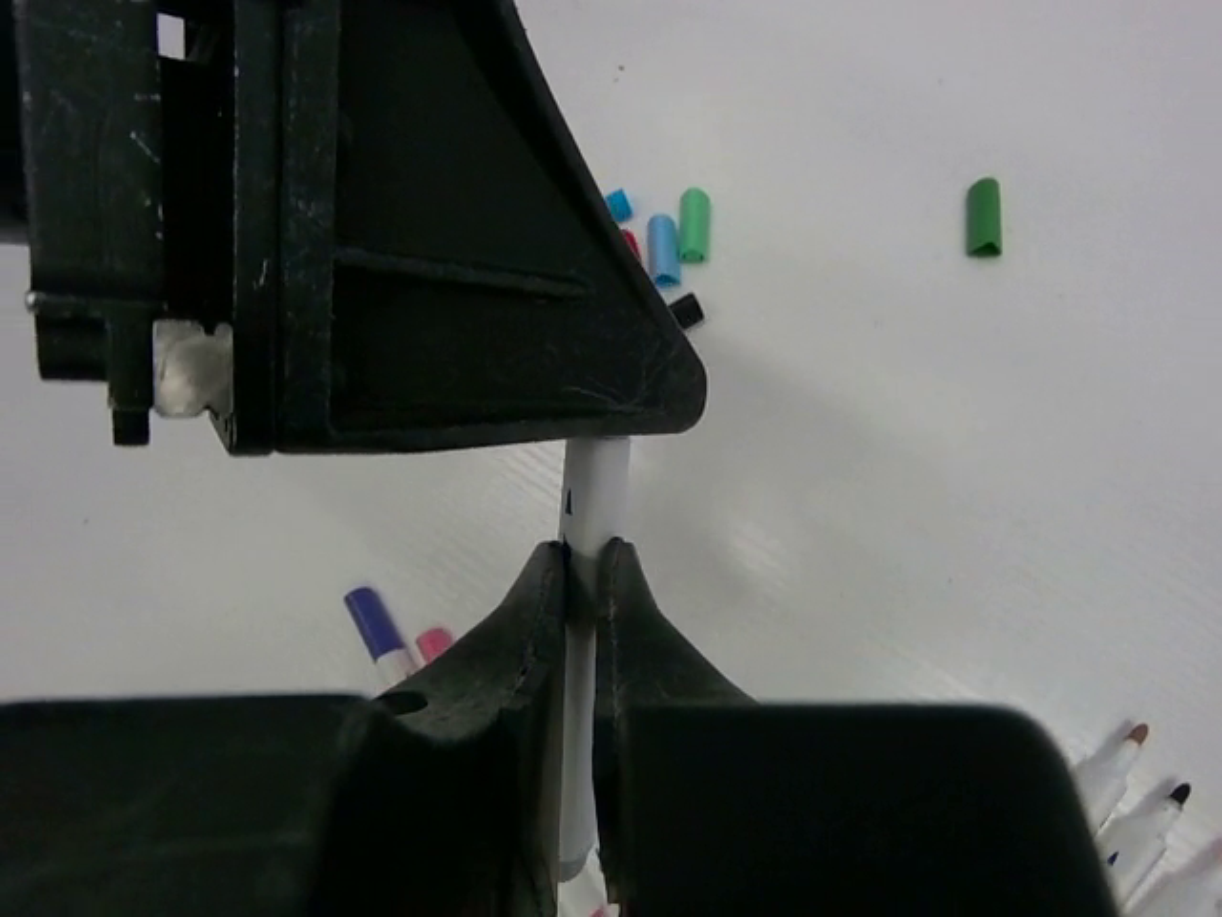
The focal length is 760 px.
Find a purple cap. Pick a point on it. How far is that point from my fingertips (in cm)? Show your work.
Where the fingertips would meet: at (588, 561), depth ~ 14.9 cm
Purple cap: at (367, 610), depth ~ 29.5 cm
Ahead = object depth - fingertip depth = 29.5 - 14.9 = 14.6 cm
Right of the fingertips ~ -9.2 cm
Down from the fingertips ~ 3.8 cm
Total distance = sqrt(ahead**2 + right**2 + down**2) = sqrt(14.6**2 + (-9.2)**2 + 3.8**2) = 17.7 cm
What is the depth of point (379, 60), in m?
0.084
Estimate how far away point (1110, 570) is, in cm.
25.8
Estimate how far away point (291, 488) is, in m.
0.324
